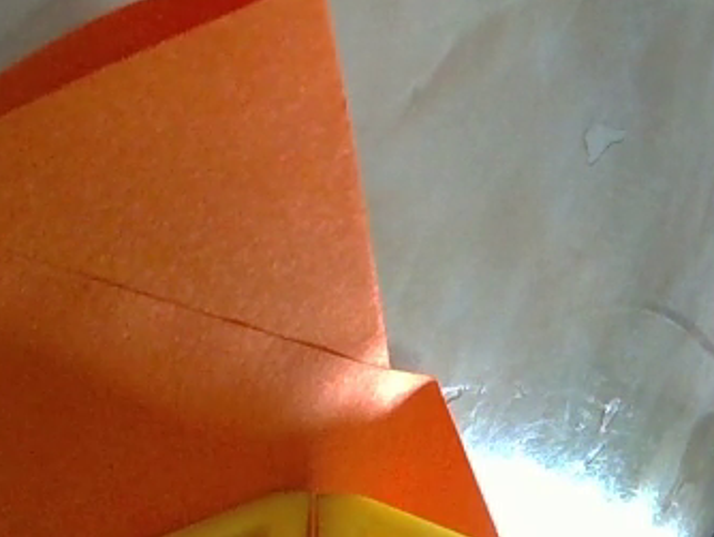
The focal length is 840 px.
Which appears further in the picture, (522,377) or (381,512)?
(522,377)

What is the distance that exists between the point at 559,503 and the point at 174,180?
0.135 m

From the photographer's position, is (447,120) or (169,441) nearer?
(169,441)

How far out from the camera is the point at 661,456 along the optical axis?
23.7cm

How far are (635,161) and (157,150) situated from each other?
4.37 inches

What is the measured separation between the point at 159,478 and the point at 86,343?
1.7 centimetres

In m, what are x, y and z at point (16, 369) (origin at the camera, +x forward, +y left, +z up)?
(0.060, 0.025, -0.007)

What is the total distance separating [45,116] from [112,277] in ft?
0.048

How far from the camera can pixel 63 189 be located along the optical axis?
2.32 inches

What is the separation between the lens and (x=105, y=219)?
0.063 m

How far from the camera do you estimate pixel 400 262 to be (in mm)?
101

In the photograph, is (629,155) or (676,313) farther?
(676,313)

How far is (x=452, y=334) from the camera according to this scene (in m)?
0.117

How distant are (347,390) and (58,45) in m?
0.051

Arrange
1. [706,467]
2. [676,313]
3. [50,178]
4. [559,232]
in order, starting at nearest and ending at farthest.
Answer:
[50,178] → [559,232] → [676,313] → [706,467]

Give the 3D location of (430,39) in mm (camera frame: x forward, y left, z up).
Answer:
(92, -8, 25)

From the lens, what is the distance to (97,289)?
6.4 cm

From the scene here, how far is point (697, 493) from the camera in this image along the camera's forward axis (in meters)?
0.296

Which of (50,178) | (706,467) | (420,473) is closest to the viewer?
(50,178)

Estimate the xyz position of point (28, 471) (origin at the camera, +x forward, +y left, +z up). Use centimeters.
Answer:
(6.4, 2.5, -1.6)

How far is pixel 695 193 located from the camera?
0.190m

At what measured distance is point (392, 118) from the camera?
90mm

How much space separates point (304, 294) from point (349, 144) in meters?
0.015
